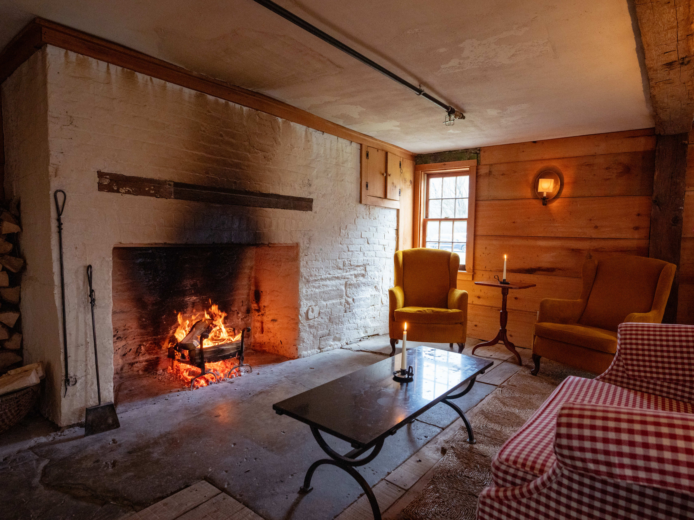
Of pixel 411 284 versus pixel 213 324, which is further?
pixel 411 284

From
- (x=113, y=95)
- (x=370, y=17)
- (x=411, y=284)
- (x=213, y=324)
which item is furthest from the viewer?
(x=411, y=284)

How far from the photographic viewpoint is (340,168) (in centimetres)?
423

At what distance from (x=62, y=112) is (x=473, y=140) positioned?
3937 mm

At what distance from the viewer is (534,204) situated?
451 cm

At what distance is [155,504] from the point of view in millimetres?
1716

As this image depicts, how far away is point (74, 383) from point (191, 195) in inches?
56.3

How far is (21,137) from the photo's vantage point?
2545 mm

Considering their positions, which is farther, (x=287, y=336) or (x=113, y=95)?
(x=287, y=336)

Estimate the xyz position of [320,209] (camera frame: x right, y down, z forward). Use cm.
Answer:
(-27, -52, 400)

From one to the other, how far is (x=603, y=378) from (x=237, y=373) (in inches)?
105

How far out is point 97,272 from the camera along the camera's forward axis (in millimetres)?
2453

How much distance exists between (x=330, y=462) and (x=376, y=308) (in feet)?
10.2

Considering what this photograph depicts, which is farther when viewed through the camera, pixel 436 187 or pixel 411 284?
pixel 436 187

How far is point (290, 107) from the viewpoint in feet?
11.6

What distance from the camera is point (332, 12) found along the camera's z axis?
203cm

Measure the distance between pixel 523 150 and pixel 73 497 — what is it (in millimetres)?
4918

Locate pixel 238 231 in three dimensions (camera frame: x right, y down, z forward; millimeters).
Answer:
(-904, -241, 3256)

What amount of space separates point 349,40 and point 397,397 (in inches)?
79.6

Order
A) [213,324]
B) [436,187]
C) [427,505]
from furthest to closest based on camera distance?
[436,187], [213,324], [427,505]

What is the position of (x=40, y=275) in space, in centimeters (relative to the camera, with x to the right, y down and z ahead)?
(-192, 10, 244)

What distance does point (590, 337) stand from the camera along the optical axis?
312 cm

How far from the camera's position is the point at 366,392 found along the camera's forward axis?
1.93 m
